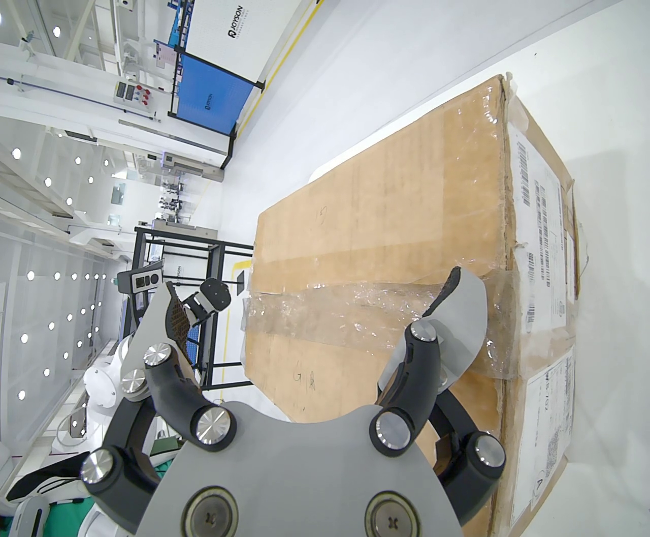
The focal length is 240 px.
(1) how far is it point 109,91 to point 158,211
a. 424 cm b. 203 cm c. 885 cm d. 1845 cm
Solution: b
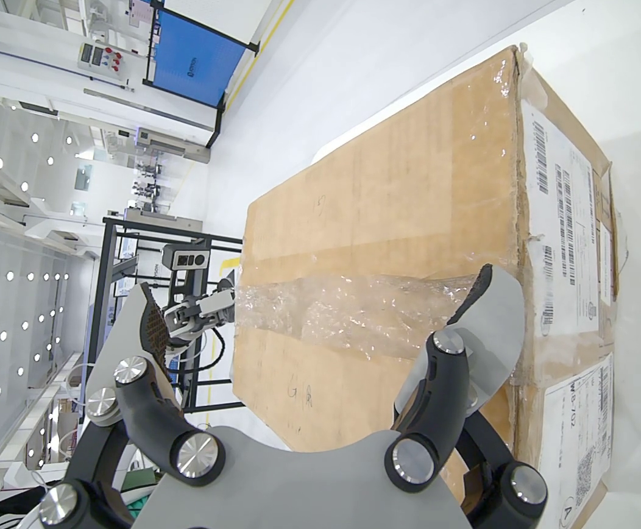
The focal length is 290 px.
(2) how far is it point 138,437 to point 61,422
a. 345 cm b. 201 cm c. 593 cm
Solution: c
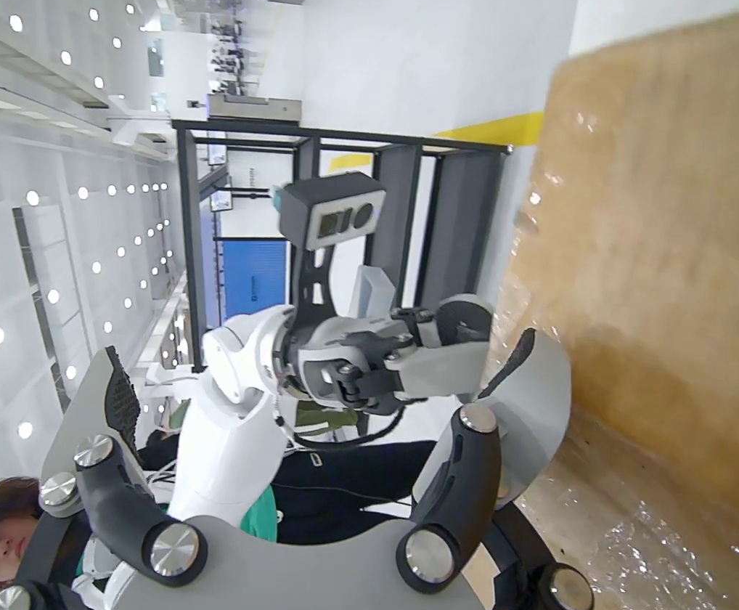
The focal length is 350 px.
(3) how far is it point 5,394 to point 88,229
a. 352 cm b. 234 cm c. 155 cm
Solution: b
